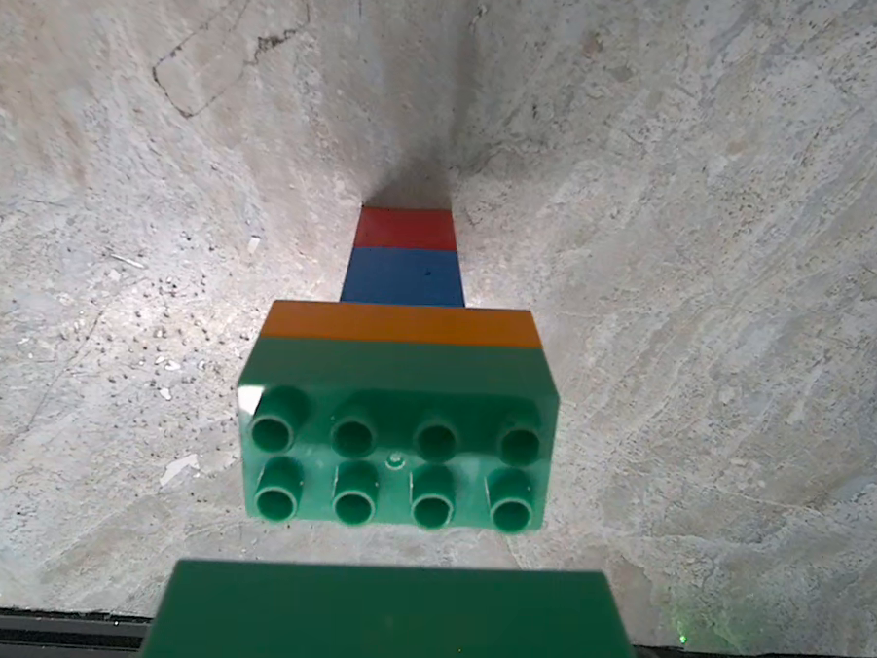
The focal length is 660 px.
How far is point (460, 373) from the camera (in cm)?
13.3
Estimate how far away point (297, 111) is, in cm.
22.0
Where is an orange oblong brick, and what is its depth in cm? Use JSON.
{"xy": [300, 319], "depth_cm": 15.1}
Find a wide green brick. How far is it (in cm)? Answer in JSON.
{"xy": [404, 433], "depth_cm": 13.0}
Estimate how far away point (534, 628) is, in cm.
8.3
